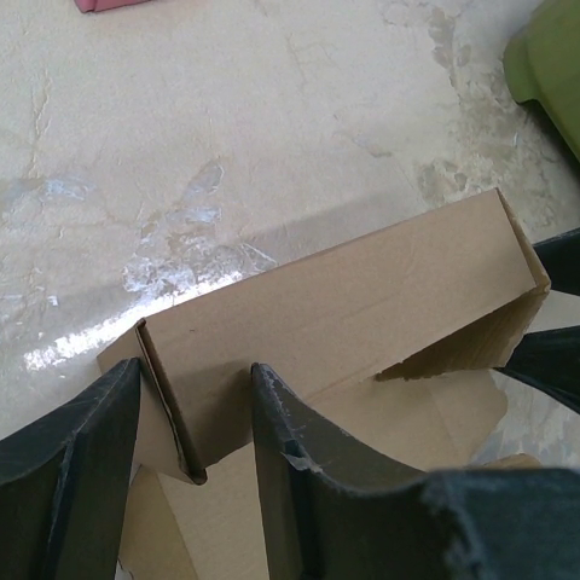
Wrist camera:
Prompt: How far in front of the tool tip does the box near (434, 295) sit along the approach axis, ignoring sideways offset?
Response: 1.7 inches

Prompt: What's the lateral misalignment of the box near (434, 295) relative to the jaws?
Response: right by 3.7 inches

